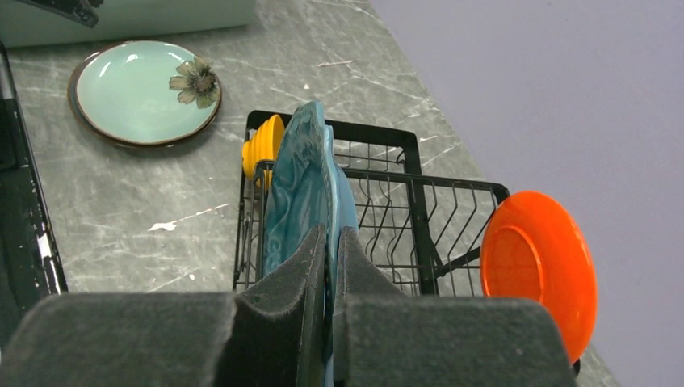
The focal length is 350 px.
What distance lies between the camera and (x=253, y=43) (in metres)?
0.685

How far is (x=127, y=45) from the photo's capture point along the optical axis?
1.849 feet

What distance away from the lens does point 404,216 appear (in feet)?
2.029

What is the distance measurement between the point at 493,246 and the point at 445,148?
414mm

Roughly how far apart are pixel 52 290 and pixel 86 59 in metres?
0.344

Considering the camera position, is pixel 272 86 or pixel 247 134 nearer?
pixel 247 134

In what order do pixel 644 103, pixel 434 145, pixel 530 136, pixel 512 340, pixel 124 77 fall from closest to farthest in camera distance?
pixel 512 340
pixel 644 103
pixel 124 77
pixel 530 136
pixel 434 145

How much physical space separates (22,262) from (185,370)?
0.555 m

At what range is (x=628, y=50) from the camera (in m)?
0.458

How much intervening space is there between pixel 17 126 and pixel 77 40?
16.9cm

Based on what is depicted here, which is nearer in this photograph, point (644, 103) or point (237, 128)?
point (644, 103)

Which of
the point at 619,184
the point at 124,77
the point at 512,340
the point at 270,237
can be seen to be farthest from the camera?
the point at 124,77

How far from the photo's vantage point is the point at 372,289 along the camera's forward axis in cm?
8.1

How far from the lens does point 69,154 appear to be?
50.0 cm

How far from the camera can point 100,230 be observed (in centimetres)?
47.1

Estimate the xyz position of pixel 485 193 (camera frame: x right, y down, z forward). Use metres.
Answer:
(0.289, 0.000, 0.696)

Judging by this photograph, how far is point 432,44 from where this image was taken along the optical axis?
0.732m

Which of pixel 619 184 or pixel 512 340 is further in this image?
pixel 619 184

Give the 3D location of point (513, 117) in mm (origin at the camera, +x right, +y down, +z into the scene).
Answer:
(310, -138, 626)

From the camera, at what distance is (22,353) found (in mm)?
30

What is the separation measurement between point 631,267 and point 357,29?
693 millimetres

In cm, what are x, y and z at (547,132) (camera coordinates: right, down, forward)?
(34.8, -10.2, 58.1)

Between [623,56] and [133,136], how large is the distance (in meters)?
0.694
